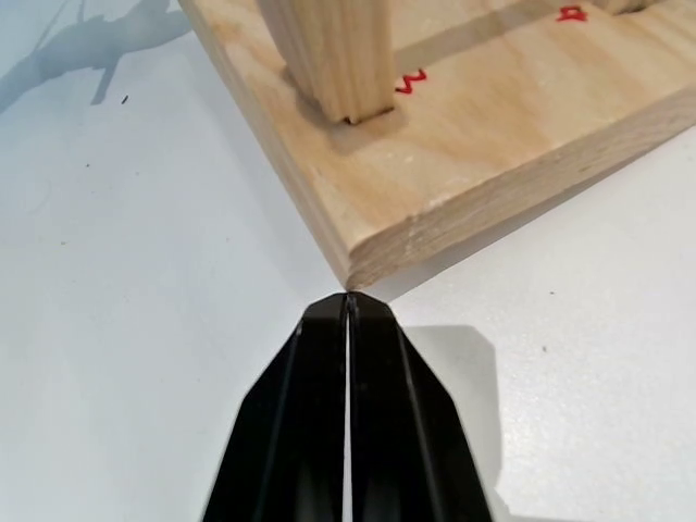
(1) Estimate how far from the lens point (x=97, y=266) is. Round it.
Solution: 7 inches
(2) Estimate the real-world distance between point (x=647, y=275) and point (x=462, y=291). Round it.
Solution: 2 inches
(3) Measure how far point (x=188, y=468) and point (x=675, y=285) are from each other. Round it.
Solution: 7 inches
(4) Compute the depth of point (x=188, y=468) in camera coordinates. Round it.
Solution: 5 inches
